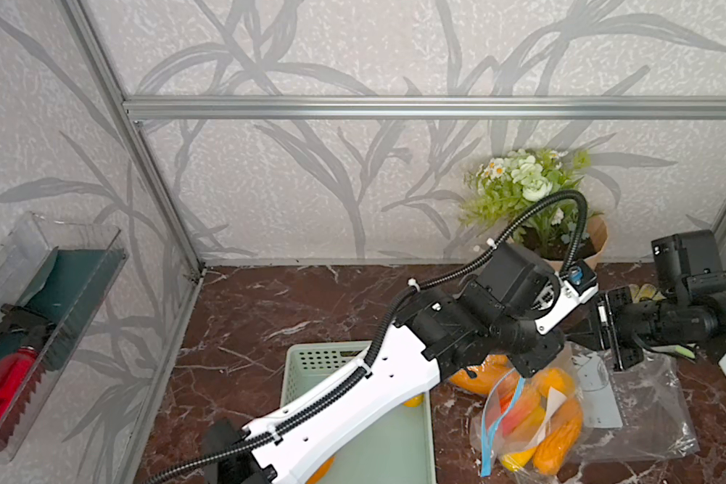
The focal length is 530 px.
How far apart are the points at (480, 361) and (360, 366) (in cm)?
13.2
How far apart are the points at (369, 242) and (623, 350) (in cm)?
70.4
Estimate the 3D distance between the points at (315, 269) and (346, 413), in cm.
80.2
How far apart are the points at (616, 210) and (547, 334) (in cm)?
64.8
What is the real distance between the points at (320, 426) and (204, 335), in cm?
73.7
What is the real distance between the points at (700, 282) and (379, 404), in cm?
36.9
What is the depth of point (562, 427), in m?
0.915
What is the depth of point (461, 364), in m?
0.518
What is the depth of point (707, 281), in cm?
57.9
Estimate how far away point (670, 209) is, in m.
1.169
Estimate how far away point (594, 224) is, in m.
1.074
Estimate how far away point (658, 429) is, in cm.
95.6
